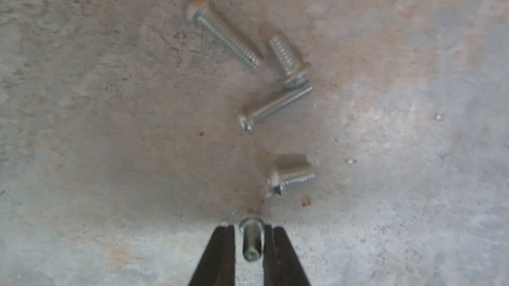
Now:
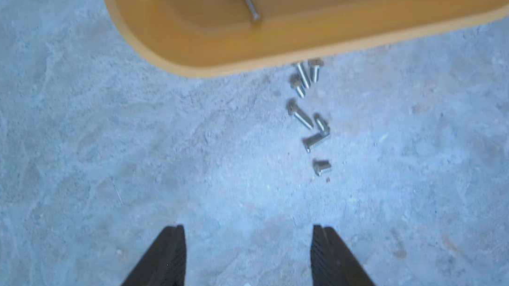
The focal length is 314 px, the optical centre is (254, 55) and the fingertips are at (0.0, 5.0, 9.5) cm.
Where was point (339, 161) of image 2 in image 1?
[337, 157]
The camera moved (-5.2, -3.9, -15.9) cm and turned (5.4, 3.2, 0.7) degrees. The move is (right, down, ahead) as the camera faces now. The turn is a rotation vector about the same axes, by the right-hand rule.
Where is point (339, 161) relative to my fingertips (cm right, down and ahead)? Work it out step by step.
Same point in image 1: (337, 157)
Lens distortion: small, but non-square pixels can throw off triangulation
Depth by eye ~ 24.7 cm
Right of the camera ~ 6.7 cm
Down from the camera ~ 7.8 cm
Offset = (right, down, depth) - fingertips = (6.7, 7.8, 24.7) - (0.0, 5.0, 9.5) = (6.7, 2.8, 15.2) cm
Is that point where the fingertips would close? no
